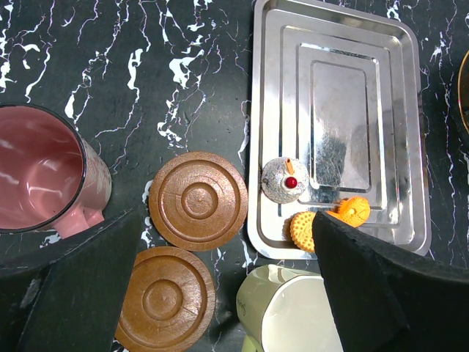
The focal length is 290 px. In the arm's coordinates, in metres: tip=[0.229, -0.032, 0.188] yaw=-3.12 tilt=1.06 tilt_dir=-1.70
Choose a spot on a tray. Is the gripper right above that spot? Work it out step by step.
Tray: at (335, 77)
Spot straight below the gripper: (188, 220)
Error right in the image: about 0.196 m
Error up in the image: about 0.198 m
Image right, in the arm's axes = (cos(yaw), sin(yaw)) = (cos(-3.12), sin(-3.12)) = (-1.000, -0.022)
Image up, in the arm's axes = (-sin(yaw), cos(yaw)) = (0.022, -1.000)
Move = error right * image right + error up * image up = 0.196 * (-1.000, -0.022) + 0.198 * (0.022, -1.000) = (-0.192, -0.202) m
Goal = tip + move = (0.229, -0.032) + (-0.192, -0.202) = (0.037, -0.234) m
Length of the move = sqrt((-0.192)^2 + (-0.202)^2) = 0.279 m
Lined up (within 0.02 m)? 0.279 >= 0.02, so no
